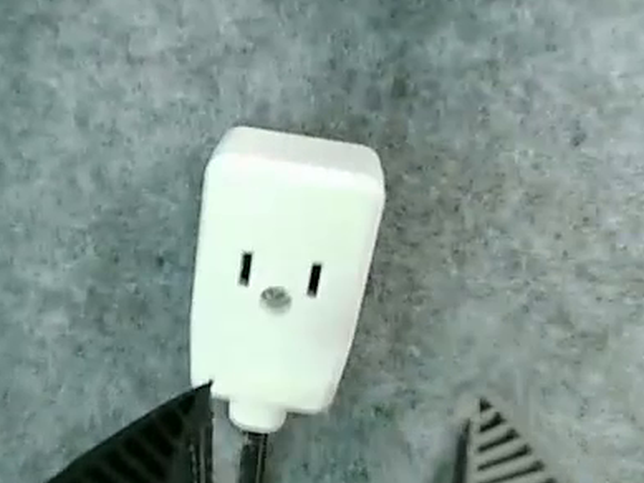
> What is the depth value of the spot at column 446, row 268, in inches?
It's roughly 5.8 inches from the lens.
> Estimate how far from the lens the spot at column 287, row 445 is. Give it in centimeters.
Roughly 15.9 centimeters from the viewpoint.
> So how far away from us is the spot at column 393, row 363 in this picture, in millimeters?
154 millimeters.
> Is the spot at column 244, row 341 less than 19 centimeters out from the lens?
Yes
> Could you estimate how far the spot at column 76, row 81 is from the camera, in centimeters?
13.8 centimeters.
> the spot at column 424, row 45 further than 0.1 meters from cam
Yes
